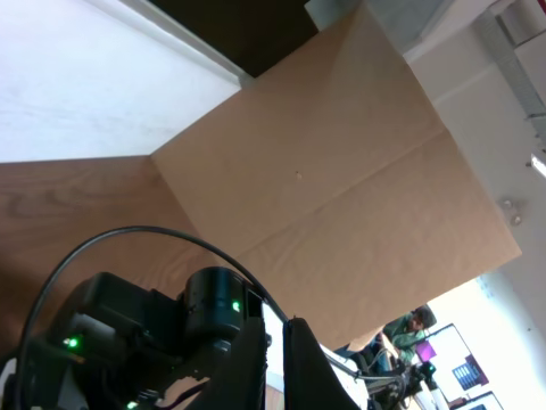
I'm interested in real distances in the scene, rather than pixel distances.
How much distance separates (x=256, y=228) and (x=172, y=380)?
2.667ft

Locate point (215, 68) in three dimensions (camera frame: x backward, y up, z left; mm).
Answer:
(-855, 314, 132)

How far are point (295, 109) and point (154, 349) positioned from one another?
33.61 inches

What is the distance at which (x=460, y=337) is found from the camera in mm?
2891

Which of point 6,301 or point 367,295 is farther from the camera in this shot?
point 367,295

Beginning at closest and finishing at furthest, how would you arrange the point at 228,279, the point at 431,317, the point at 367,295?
the point at 228,279 → the point at 367,295 → the point at 431,317

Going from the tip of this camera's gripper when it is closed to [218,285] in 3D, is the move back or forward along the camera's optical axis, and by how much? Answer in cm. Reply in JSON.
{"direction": "forward", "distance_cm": 23.7}

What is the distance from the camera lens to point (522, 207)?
314.5cm

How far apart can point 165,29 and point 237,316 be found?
1.647 feet

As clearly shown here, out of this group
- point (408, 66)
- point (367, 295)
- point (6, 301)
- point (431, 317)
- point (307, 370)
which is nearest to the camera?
point (307, 370)

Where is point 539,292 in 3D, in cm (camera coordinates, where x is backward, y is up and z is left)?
(-321.3, -77.4, -237.2)

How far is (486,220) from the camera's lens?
3.284 ft

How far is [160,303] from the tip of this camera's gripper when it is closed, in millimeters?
266

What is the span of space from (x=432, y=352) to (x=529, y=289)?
1.15 metres

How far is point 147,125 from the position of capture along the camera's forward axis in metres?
0.90

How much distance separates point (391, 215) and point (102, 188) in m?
0.76

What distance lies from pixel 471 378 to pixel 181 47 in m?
3.23

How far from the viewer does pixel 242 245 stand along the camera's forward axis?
1152 millimetres

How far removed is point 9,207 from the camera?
0.62 metres

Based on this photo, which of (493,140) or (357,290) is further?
(493,140)

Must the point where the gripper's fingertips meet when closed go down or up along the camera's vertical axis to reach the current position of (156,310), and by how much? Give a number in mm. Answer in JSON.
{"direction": "down", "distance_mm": 58}

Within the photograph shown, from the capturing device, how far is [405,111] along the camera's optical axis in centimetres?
99.7

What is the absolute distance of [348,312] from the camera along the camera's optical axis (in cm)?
112.1

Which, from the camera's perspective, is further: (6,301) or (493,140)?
(493,140)

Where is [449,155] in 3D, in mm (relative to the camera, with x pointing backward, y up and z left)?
(-994, 135, -481)

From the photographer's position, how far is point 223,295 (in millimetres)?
322

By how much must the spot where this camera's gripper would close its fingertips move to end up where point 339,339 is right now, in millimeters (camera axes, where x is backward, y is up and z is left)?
(-1046, -385, -206)
